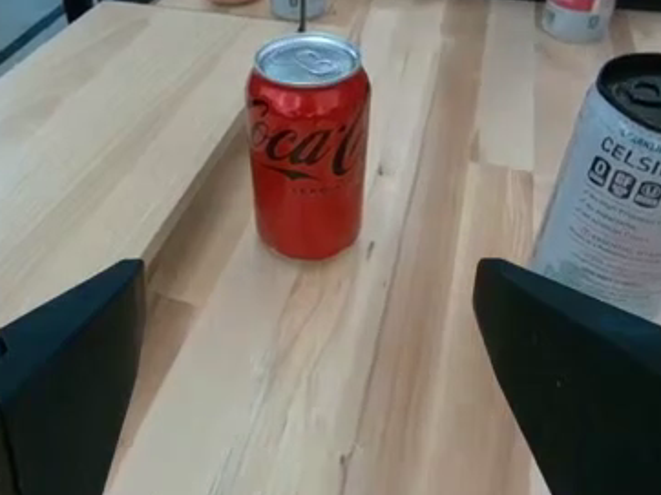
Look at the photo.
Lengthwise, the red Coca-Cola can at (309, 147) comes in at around 132 millimetres.
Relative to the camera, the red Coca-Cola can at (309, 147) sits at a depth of 306 millimetres.
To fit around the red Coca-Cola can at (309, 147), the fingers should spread 62 millimetres.
